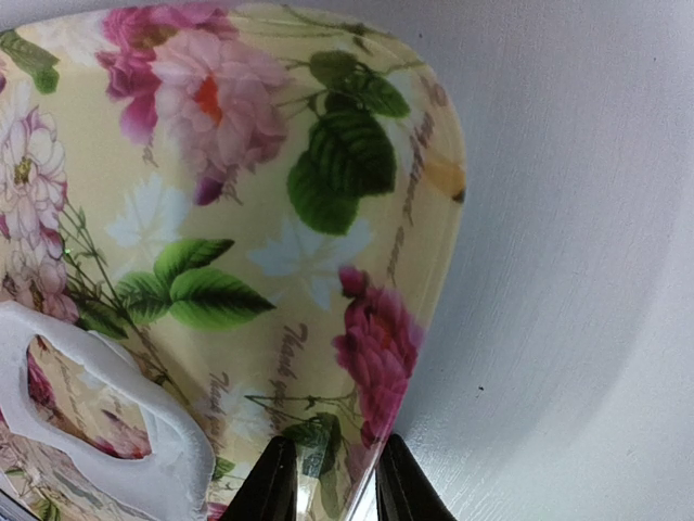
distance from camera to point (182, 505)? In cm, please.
about 10.4cm
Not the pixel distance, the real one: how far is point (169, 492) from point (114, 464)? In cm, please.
about 2.6cm
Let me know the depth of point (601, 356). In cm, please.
about 7.3cm
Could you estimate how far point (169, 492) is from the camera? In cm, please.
about 10.3cm
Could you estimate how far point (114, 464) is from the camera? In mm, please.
about 108mm
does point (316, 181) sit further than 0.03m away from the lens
yes
